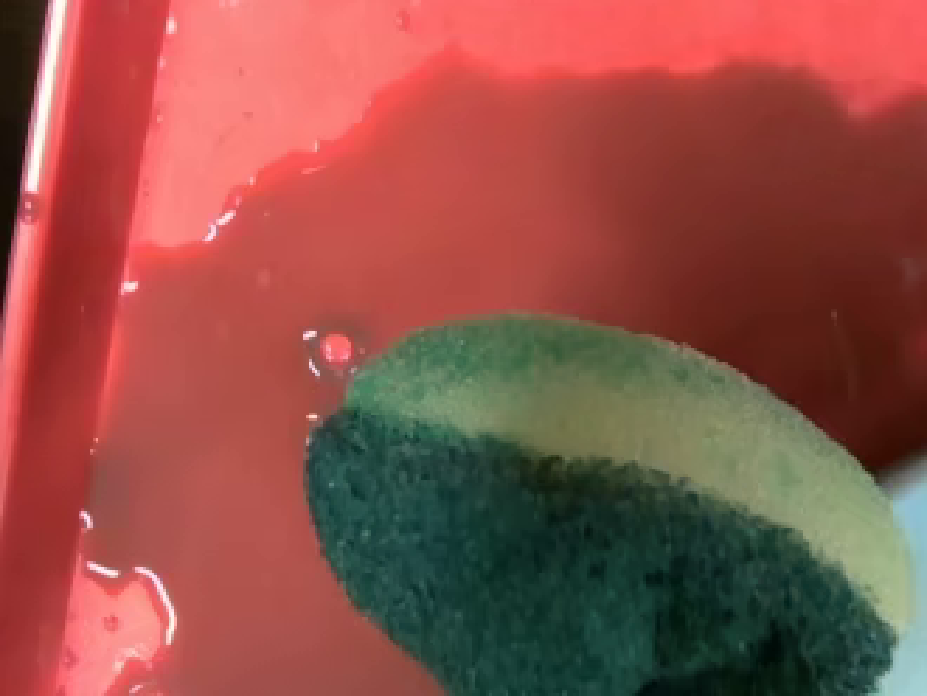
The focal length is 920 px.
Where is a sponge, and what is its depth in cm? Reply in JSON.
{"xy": [613, 540], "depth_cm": 7.6}
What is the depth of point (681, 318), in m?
0.19
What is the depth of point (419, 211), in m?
0.17
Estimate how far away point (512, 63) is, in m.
0.17
